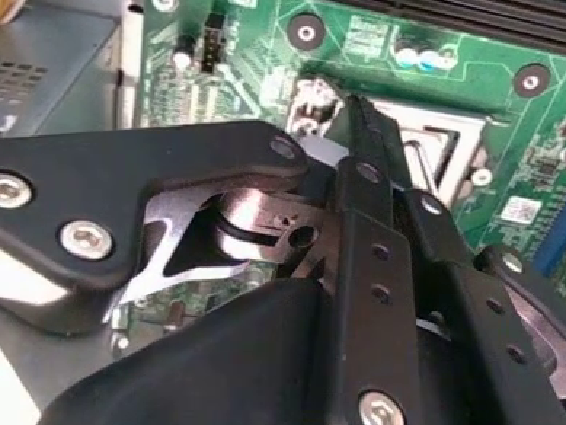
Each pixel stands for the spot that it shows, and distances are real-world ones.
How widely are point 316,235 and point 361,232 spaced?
2.3cm

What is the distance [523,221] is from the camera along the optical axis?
21.9cm

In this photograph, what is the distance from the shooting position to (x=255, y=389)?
72 mm

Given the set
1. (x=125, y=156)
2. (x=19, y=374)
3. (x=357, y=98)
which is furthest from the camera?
(x=357, y=98)

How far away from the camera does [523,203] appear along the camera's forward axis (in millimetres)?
213

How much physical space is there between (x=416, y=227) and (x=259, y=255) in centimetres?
3.3

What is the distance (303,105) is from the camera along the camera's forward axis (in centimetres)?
18.8

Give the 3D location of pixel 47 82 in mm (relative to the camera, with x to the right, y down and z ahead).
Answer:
(-60, -33, 148)

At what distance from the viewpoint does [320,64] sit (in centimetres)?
18.2

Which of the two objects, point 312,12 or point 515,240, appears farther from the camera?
point 515,240

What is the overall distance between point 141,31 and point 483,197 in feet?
0.44

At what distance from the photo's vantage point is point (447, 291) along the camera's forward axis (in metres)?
0.10

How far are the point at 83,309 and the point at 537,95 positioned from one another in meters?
0.16

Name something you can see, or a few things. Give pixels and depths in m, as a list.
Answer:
- green motherboard [540, 48]: 0.169 m

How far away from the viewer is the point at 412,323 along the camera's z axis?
0.08m

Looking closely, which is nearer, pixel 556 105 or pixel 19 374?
pixel 19 374

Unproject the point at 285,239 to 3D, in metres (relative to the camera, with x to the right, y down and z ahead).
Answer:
(0.001, 0.005, 0.119)

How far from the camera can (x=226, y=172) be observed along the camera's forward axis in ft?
0.34
